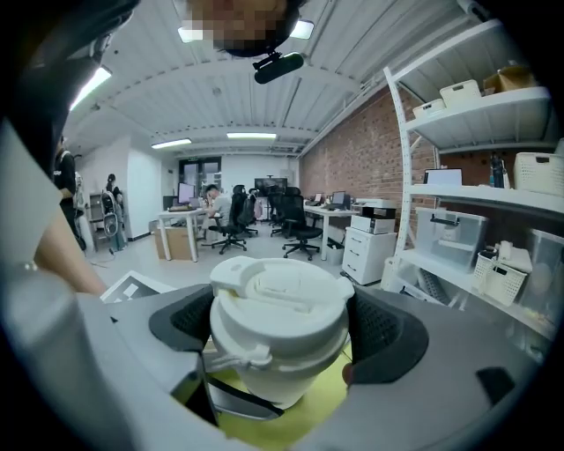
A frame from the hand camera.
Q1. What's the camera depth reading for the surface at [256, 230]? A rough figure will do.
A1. Roughly 350 cm from the viewpoint.

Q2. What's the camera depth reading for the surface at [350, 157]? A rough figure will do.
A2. Roughly 208 cm from the viewpoint.

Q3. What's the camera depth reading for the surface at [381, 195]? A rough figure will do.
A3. Roughly 152 cm from the viewpoint.

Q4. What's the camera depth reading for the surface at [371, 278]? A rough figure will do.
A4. Roughly 123 cm from the viewpoint.

